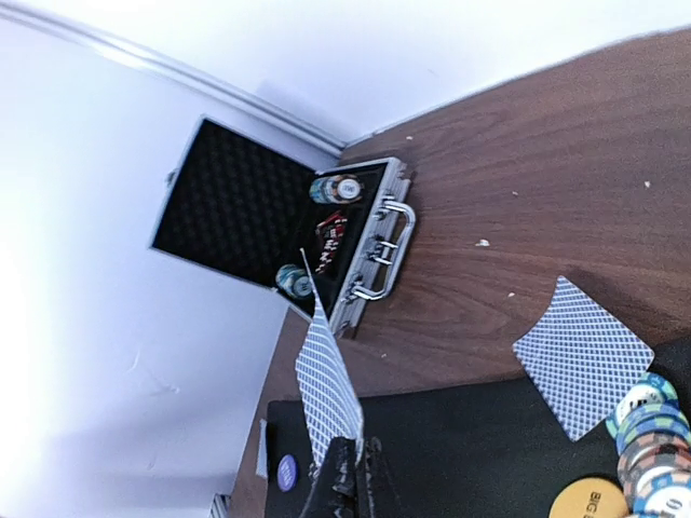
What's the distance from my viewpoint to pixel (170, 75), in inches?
Pixel (170, 75) sits about 20.0 inches away.
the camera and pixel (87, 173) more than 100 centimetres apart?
no
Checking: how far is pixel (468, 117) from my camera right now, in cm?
I'd estimate 35.5 centimetres.
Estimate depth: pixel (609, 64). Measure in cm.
I'd estimate 21.5 centimetres.
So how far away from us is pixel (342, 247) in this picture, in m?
Somewhere near 0.462 metres.
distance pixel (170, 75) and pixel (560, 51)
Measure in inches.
About 22.1 inches, straight-line.
